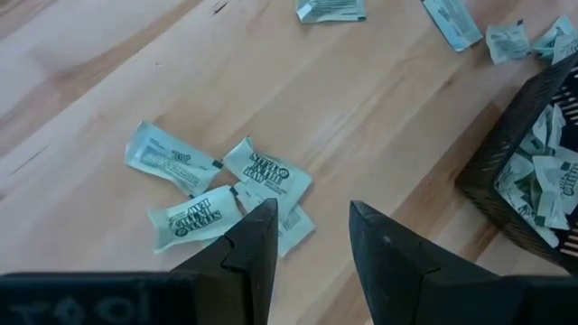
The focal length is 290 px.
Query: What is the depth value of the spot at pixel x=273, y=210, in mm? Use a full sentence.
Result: Measured from the camera, the spot at pixel x=273, y=210 is 96 millimeters away.
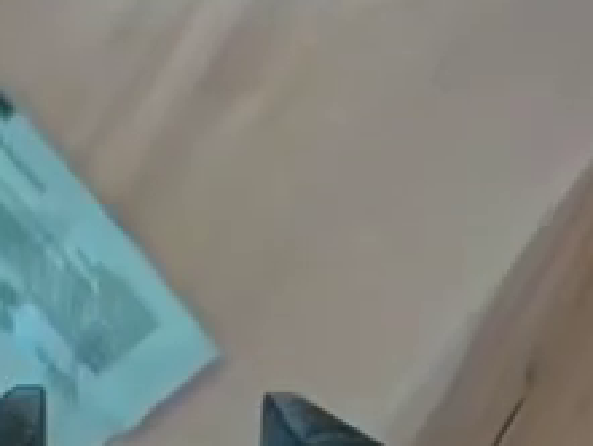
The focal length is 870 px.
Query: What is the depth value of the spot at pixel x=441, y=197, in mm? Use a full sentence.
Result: Measured from the camera, the spot at pixel x=441, y=197 is 172 millimeters away.
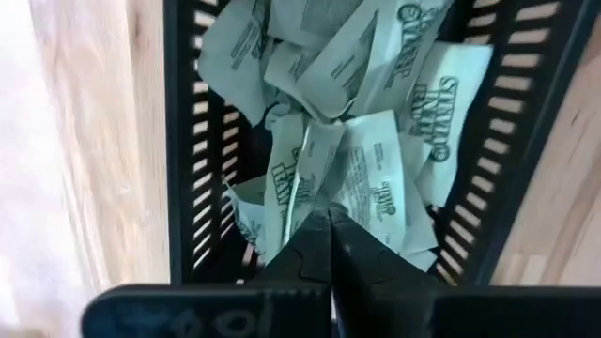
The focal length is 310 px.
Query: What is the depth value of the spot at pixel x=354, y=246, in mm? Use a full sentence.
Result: Measured from the camera, the spot at pixel x=354, y=246 is 77 millimeters away.
